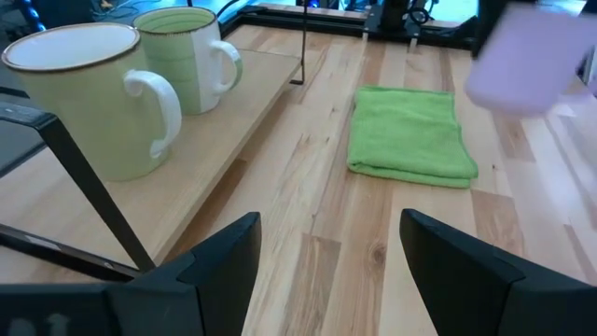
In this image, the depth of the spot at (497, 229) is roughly 31.8 centimetres.
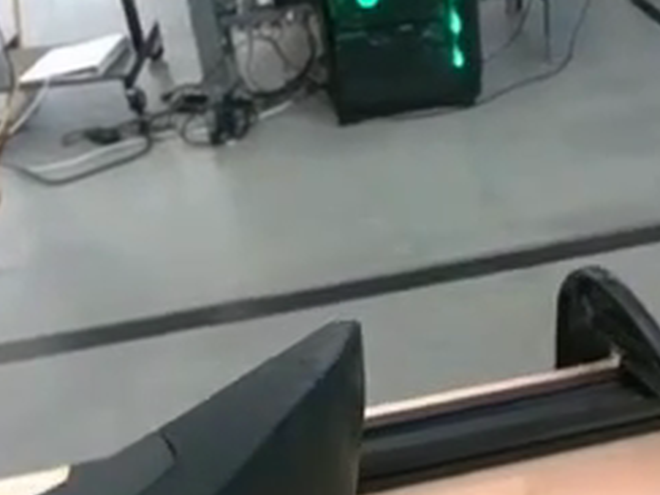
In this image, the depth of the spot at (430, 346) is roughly 172.8 centimetres.
